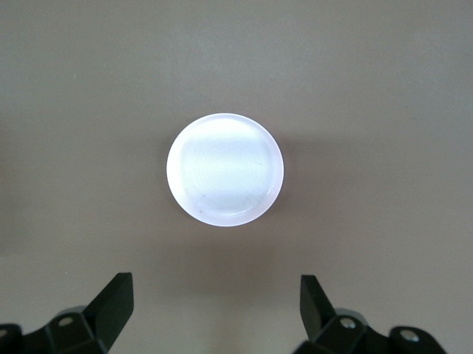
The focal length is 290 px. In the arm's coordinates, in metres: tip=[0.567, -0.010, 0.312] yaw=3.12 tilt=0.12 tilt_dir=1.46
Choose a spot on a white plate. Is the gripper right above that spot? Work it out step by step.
White plate: pixel (225, 167)
Where the gripper would land: (231, 169)
Error right in the image ≈ -0.009 m
Error up in the image ≈ 0.004 m
Image right, in the arm's axes = (cos(yaw), sin(yaw)) = (cos(3.12), sin(3.12)) = (-1.000, 0.022)
Image up, in the arm's axes = (-sin(yaw), cos(yaw)) = (-0.022, -1.000)
Move = error right × image right + error up × image up = -0.009 × (-1.000, 0.022) + 0.004 × (-0.022, -1.000) = (0.009, -0.004) m
New position = tip + move = (0.567, -0.010) + (0.009, -0.004) = (0.576, -0.014) m
Length of the move = √(0.009² + (-0.004)²) = 0.010 m
Lined up (within 0.02 m)? 0.010 < 0.02, so yes
